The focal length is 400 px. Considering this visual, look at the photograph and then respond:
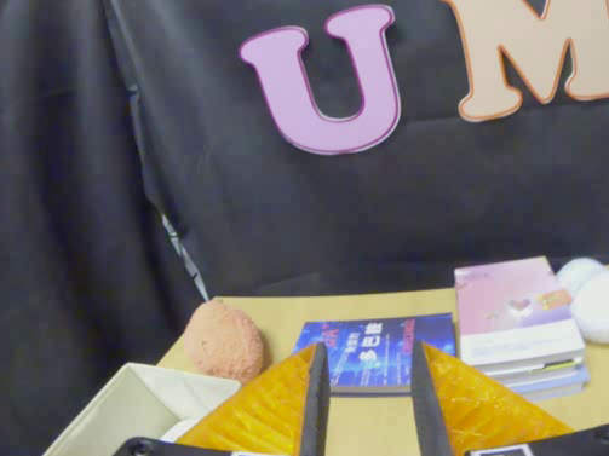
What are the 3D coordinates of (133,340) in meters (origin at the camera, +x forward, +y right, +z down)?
(0.868, -0.421, 0.313)

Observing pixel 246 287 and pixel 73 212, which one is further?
pixel 246 287

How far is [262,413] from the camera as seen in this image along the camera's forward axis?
10.1 cm

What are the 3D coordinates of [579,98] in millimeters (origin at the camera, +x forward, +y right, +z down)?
(544, 480, -261)

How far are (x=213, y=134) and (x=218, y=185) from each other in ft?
0.45

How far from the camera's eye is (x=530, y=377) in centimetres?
40.2

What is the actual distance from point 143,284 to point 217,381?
0.54 m

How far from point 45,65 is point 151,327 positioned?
29.49 inches

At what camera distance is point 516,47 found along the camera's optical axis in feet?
1.77

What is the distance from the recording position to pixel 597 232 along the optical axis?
0.65 metres

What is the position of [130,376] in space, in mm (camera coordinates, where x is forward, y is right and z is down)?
(493, -256, 243)

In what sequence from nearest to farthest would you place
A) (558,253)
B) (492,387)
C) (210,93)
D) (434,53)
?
(492,387), (434,53), (558,253), (210,93)

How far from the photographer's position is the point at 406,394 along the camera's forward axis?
49.3 cm

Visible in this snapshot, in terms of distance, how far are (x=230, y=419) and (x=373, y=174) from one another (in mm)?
712

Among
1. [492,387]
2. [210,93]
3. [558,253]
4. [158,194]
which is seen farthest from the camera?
[158,194]

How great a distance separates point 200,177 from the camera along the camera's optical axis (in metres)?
0.92

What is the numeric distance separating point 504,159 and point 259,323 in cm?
61.1

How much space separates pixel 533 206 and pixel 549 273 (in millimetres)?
207

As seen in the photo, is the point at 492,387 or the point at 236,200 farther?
the point at 236,200

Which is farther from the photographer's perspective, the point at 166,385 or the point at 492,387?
the point at 166,385

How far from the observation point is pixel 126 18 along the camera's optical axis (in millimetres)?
772

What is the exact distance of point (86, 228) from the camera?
2.627 feet

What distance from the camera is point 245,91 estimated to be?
78.2 centimetres
